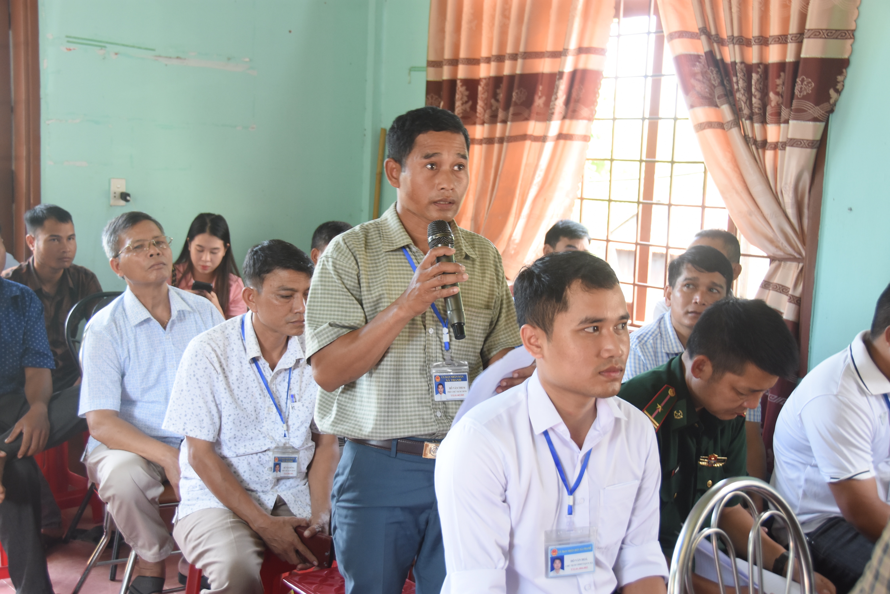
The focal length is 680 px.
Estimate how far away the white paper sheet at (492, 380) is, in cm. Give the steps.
Opposite edges: (452, 423), (533, 356)
Physical size ≈ 25.3 cm
Apparent size = √((533 − 452)² + (423 − 356)²) = 105 px
Distance = focal length × physical size ÷ apparent size = 680 × 25.3 ÷ 105 = 163.8 cm
